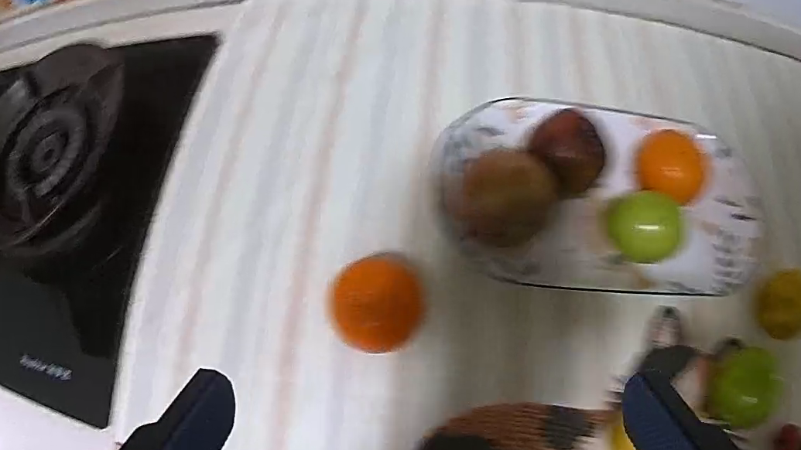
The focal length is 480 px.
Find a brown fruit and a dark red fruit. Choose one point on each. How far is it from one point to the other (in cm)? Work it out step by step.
Brown fruit: at (508, 196), depth ≈ 29.1 cm
Dark red fruit: at (570, 150), depth ≈ 30.9 cm
Gap in the image plane ≈ 5.8 cm
Depth gap = 30.9 − 29.1 = 1.8 cm
Distance = √(gap in the image plane² + depth gap²) = √(5.8² + 1.8²) = 6.1 cm
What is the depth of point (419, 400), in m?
0.309
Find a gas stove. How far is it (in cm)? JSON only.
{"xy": [36, 173], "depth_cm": 36.1}
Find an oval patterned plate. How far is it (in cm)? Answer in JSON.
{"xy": [725, 250], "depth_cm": 33.4}
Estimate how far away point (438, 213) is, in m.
0.333
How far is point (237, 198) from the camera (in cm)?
36.8
